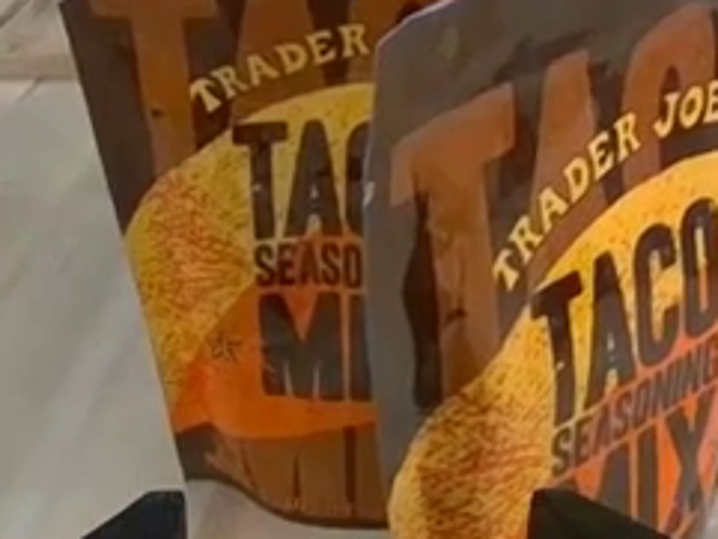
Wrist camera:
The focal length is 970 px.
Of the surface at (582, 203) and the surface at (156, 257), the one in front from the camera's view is the surface at (582, 203).
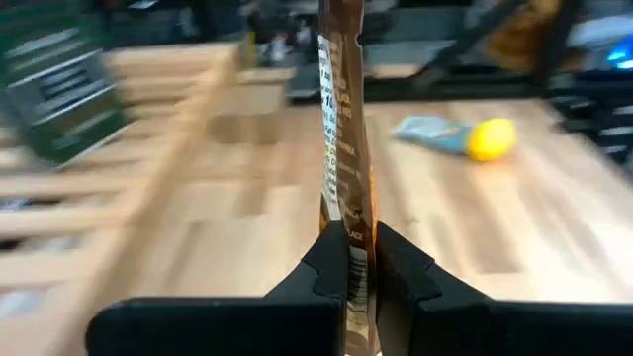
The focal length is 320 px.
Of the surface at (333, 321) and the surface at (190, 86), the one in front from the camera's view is the surface at (333, 321).
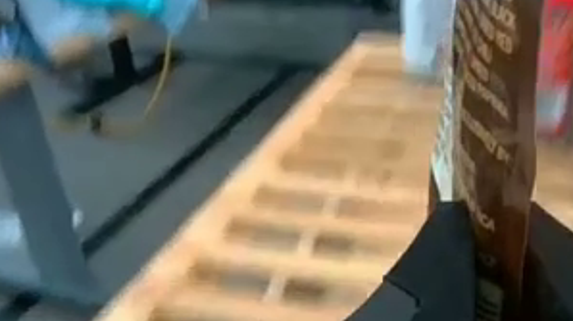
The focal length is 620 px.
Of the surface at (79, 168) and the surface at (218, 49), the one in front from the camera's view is the surface at (79, 168).
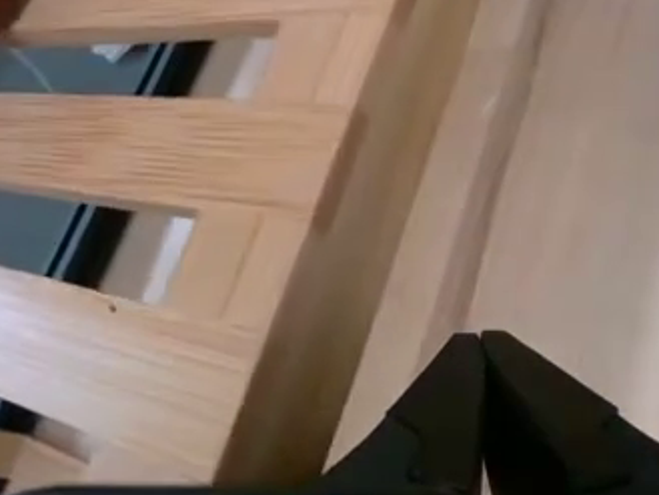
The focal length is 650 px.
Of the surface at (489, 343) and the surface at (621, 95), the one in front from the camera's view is the surface at (489, 343).
